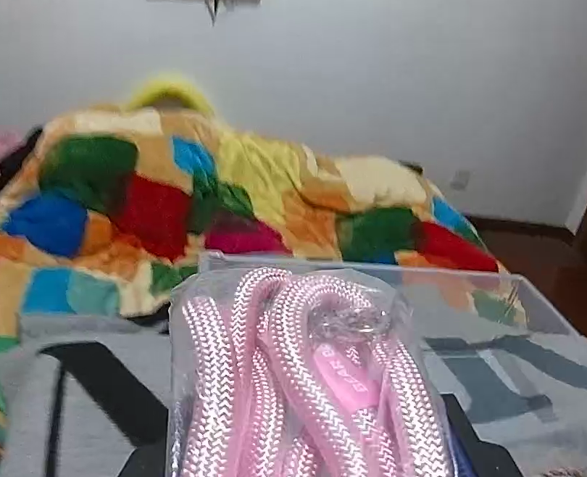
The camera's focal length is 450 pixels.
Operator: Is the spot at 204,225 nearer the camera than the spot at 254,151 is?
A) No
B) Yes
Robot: B)
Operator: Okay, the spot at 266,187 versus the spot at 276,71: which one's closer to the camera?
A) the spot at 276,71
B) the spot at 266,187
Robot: B)
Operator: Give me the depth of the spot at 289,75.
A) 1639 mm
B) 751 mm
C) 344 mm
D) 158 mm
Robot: A)
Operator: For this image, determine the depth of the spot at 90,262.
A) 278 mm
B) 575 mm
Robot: B)
